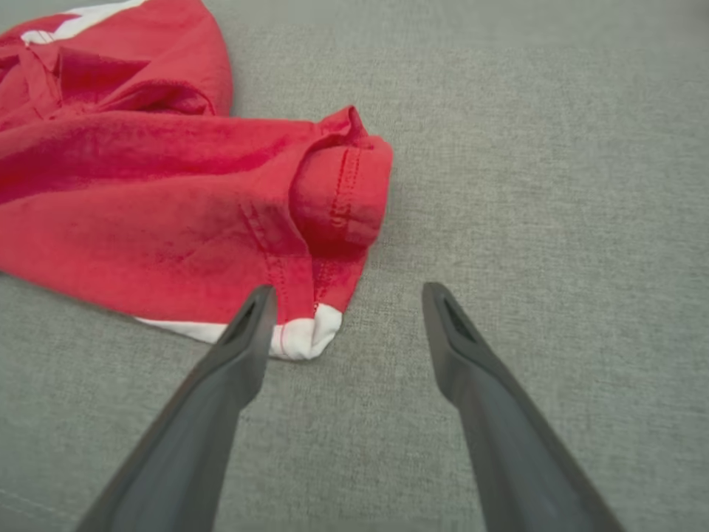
Depth to the surface at [6, 229], please. Give it in inches. A rough figure will do. Answer: Around 6 inches.
Distance of the surface at [434, 245] from the lens, in inches? A rough figure will do. Answer: Around 6 inches.
Between the surface at [434, 245] and the surface at [88, 387], what's the distance, in inches? A rough figure will do. Answer: Around 6 inches.
Which is closer to where the photo was taken from, the surface at [365, 508] or the surface at [40, 273]? Answer: The surface at [365, 508].
Estimate the camera's range to the surface at [568, 203]. Give it in inches. A rough figure will do. Answer: Around 6 inches.
What distance is the surface at [683, 30] from the camera at, in inches? A rough figure will do. Answer: Around 9 inches.
The surface at [88, 387] — depth, in inches? A rough figure will do. Answer: Around 6 inches.
Please compute the straight-line distance between the surface at [683, 30] and the surface at [568, 203]. Give it in inches. A rough figure will do. Answer: Around 8 inches.
